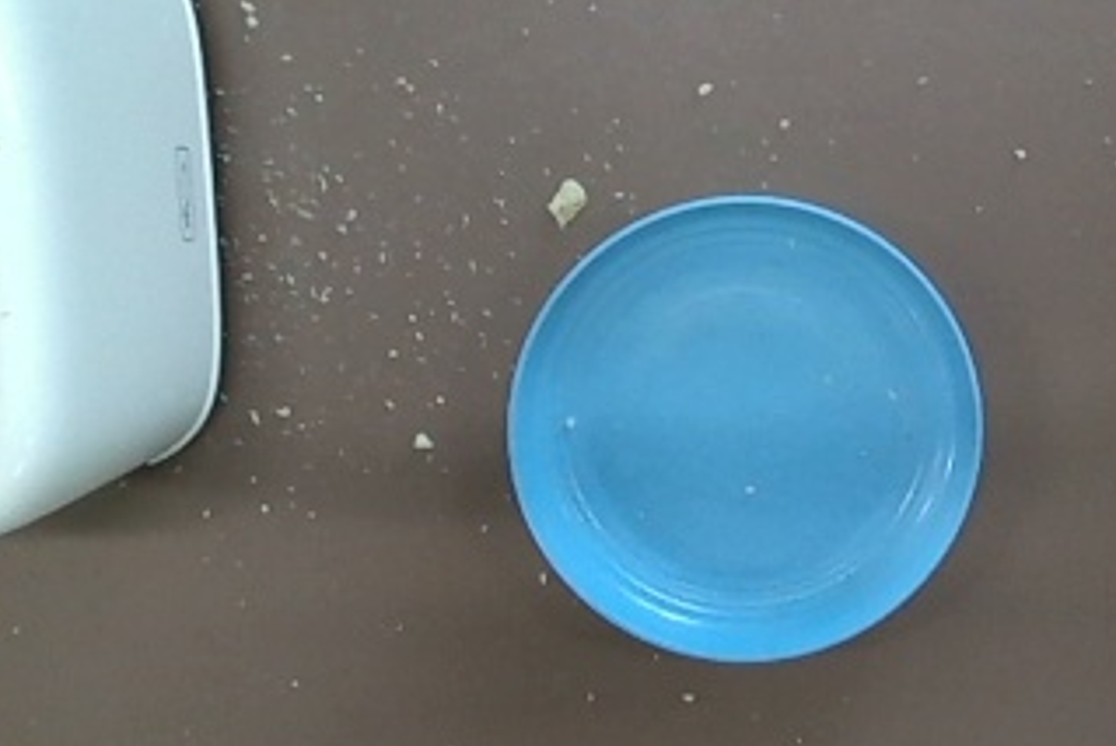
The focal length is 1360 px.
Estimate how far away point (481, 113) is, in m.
0.576
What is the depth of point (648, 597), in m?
0.586
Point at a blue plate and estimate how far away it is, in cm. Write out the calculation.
Location: (746, 415)
Edges: (580, 595), (912, 263)
Apparent size = √((912 − 580)² + (595 − 263)²) = 470 px
Real size ≈ 19.8 cm
Depth = focal length × real size / apparent size = 1360 × 19.8 / 470 = 57.3 cm
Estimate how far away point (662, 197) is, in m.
0.580
